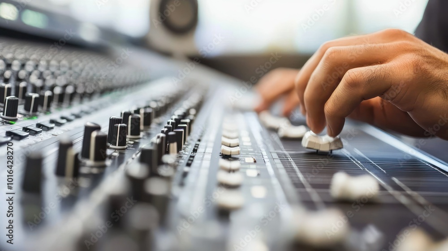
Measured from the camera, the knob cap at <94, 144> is 22.0 centimetres away.
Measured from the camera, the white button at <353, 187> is 21.8 centimetres away.
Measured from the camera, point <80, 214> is 18.0 centimetres away.
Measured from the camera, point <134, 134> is 28.2 centimetres away.
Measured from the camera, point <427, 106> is 29.9 centimetres away.
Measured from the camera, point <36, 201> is 18.4 centimetres away.
